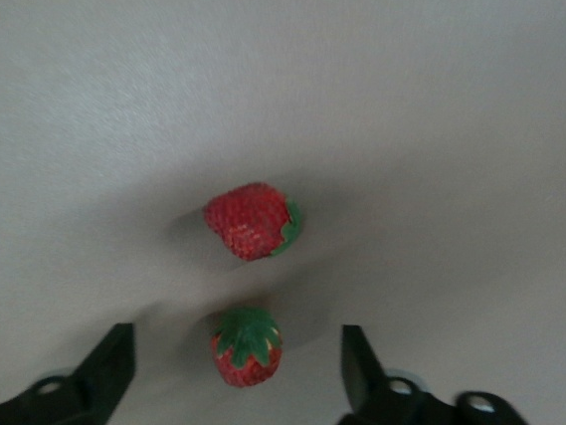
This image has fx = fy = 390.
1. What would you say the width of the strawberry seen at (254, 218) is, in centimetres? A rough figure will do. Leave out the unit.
3
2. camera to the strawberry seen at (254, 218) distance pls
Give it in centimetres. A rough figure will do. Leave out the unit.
15
